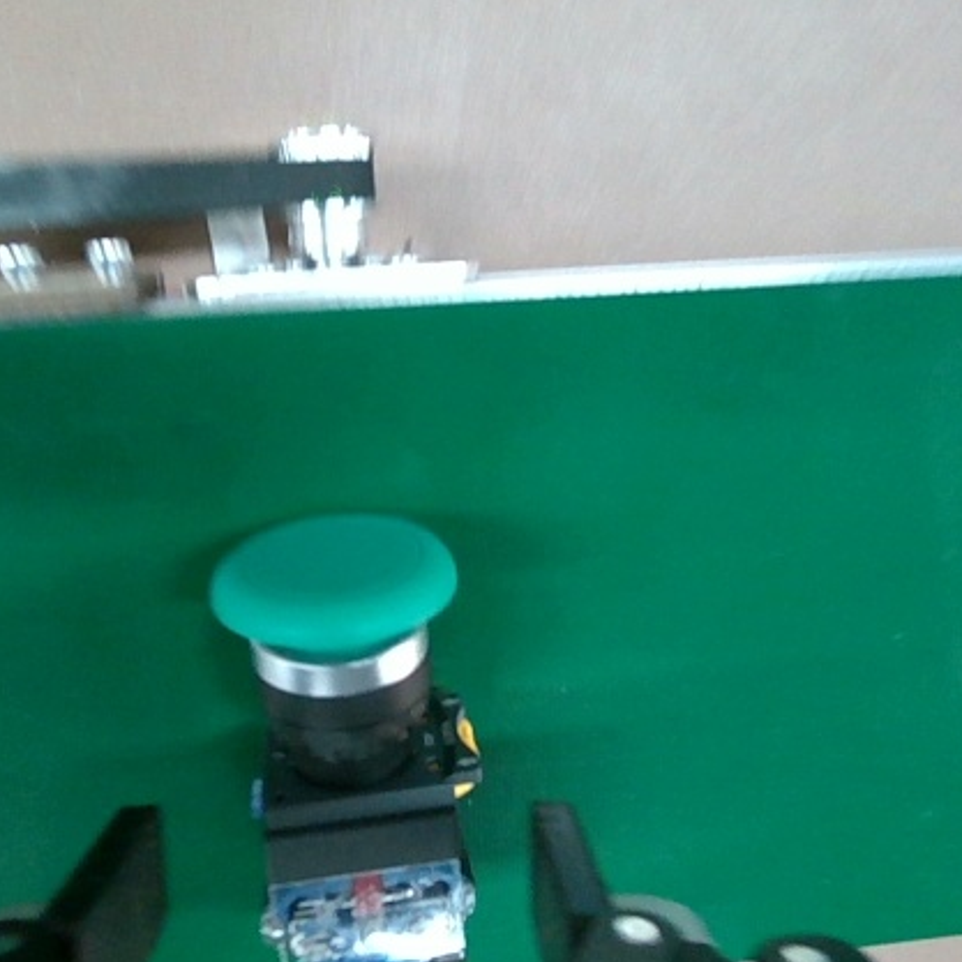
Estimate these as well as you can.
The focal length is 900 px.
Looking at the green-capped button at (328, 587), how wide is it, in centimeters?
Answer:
4.0 centimeters wide.
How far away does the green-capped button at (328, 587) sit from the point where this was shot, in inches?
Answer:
Looks like 5.7 inches.
